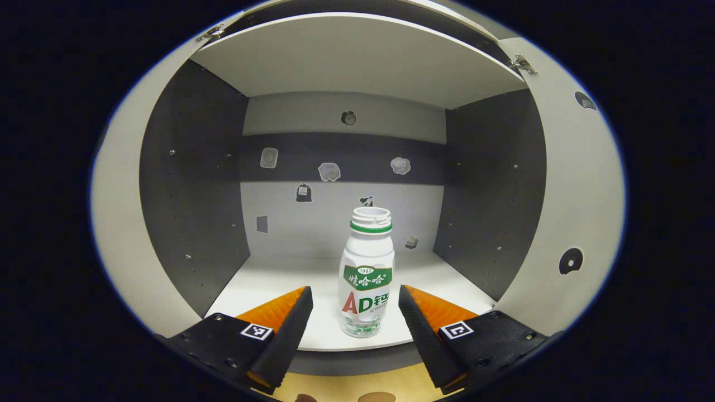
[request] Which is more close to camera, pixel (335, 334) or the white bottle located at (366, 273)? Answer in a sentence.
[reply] When pixel (335, 334) and the white bottle located at (366, 273) are compared by distance to the camera, the closer is the white bottle located at (366, 273).
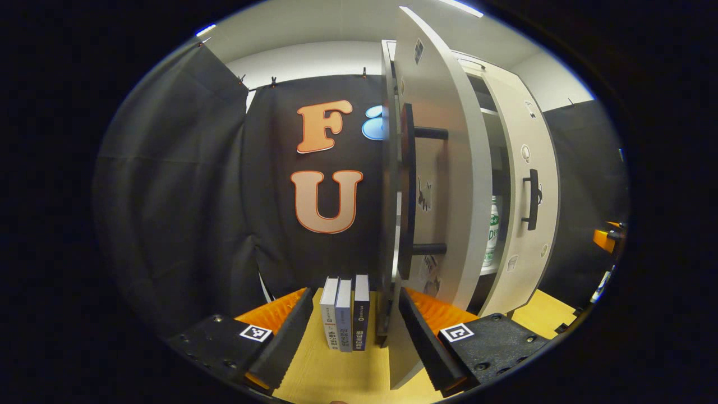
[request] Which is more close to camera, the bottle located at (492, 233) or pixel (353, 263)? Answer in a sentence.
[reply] When the bottle located at (492, 233) and pixel (353, 263) are compared by distance to the camera, the closer is the bottle located at (492, 233).
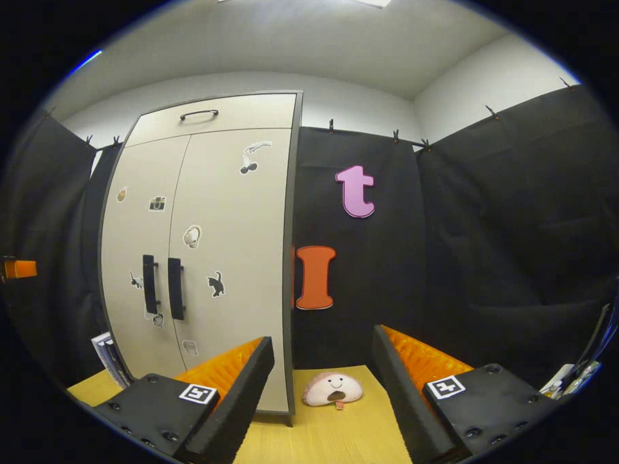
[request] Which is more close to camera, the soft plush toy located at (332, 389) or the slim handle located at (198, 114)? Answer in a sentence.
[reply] When the soft plush toy located at (332, 389) and the slim handle located at (198, 114) are compared by distance to the camera, the closer is the slim handle.
